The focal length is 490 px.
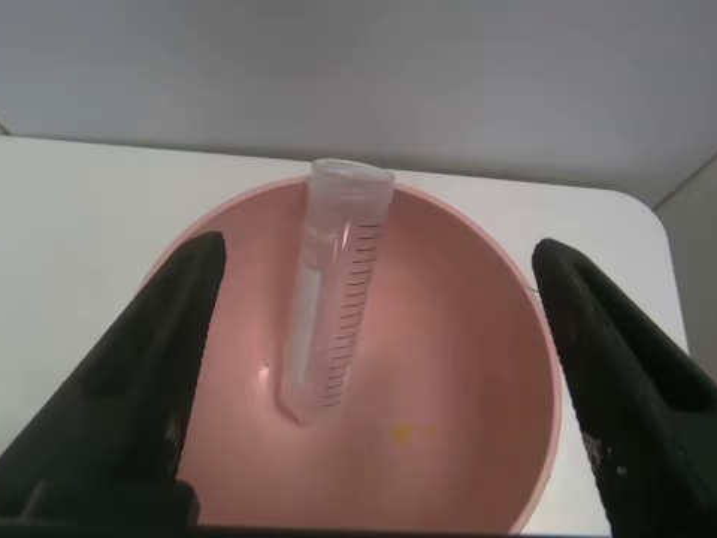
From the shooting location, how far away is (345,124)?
0.254 m

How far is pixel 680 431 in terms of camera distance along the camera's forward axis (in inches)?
2.92

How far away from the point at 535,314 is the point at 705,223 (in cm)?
21.9

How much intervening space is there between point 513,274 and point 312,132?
13.9cm

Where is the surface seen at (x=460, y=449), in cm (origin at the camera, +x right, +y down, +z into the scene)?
(4.1, 7.3, 19.6)

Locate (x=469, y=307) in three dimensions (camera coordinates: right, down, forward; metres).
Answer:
(0.045, 0.016, 0.199)

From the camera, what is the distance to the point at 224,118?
256mm

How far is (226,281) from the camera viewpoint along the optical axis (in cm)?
20.1

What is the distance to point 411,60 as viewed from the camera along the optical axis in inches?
8.45

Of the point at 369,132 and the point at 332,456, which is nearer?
the point at 332,456

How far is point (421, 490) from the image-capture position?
0.644ft

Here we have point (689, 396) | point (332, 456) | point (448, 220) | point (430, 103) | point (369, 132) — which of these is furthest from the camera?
point (369, 132)

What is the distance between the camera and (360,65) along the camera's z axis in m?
0.219

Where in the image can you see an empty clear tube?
(333, 292)

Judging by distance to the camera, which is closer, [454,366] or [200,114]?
[454,366]

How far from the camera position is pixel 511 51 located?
20.7 cm

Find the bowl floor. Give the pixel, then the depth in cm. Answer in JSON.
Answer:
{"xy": [462, 390], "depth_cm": 20.6}

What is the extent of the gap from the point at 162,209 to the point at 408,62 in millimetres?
152

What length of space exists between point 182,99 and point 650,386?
23.8cm
